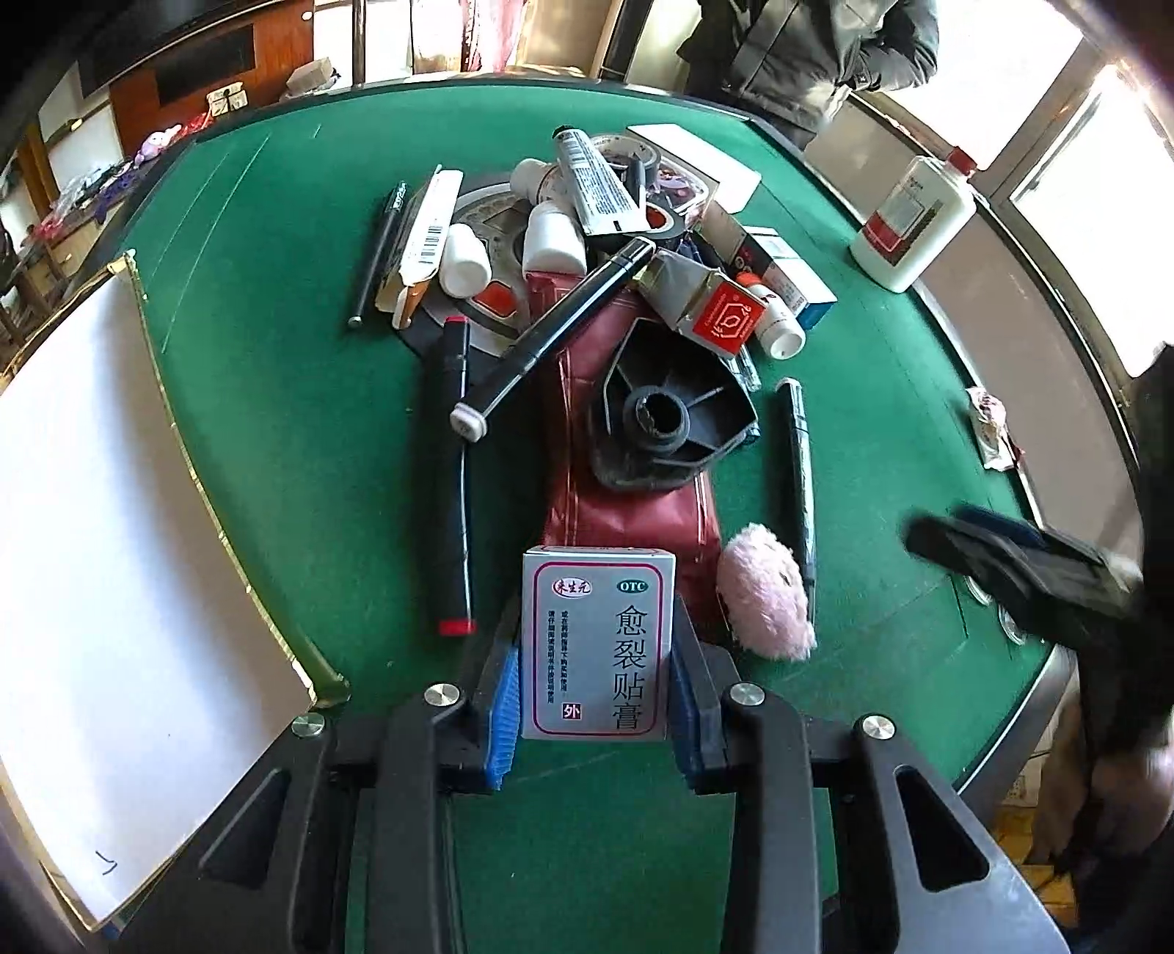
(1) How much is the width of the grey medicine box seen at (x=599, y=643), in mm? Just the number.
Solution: 33
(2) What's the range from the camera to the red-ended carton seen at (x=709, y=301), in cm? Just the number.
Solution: 15.3
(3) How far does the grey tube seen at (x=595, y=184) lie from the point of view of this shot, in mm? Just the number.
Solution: 208
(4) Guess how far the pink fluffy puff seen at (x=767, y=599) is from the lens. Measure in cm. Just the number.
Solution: 15.3
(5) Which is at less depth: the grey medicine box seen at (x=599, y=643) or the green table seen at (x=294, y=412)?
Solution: grey medicine box
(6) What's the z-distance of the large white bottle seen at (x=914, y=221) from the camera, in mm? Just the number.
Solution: 271
